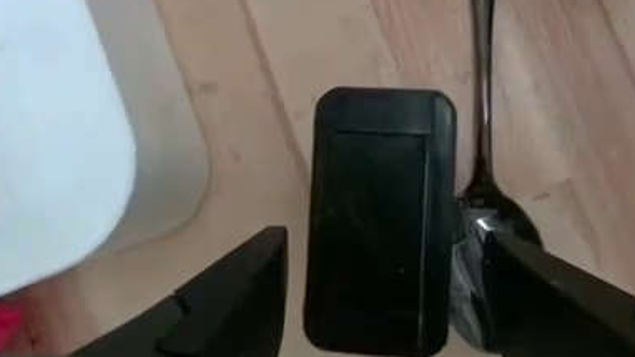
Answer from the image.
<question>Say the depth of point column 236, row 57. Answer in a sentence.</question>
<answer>The camera is separated from point column 236, row 57 by 20.5 centimeters.</answer>
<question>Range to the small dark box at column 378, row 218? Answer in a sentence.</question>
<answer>From the lens, the small dark box at column 378, row 218 is about 11.4 centimeters away.</answer>
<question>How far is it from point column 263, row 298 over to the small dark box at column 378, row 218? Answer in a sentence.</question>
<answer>The small dark box at column 378, row 218 lies at a distance from point column 263, row 298 of about 3.6 centimeters.</answer>
